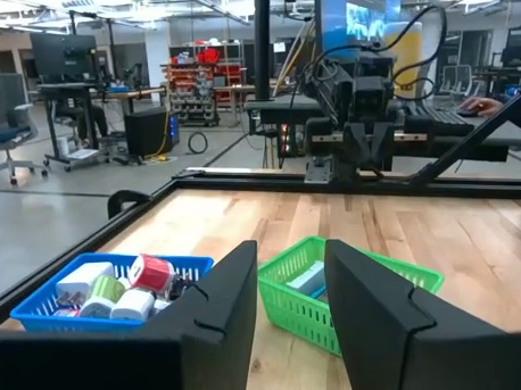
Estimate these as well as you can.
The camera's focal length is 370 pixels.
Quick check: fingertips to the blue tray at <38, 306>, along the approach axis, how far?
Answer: About 17.8 cm.
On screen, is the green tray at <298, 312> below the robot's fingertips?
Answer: Yes.
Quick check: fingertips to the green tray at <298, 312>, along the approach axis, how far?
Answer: About 17.7 cm.
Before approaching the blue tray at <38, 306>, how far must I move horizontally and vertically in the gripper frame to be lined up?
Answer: Left 21.3 cm, then down 15.9 cm.
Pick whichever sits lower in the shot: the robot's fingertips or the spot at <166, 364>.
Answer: The spot at <166, 364>.
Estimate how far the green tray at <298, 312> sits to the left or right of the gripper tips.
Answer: Right 2.3 cm.
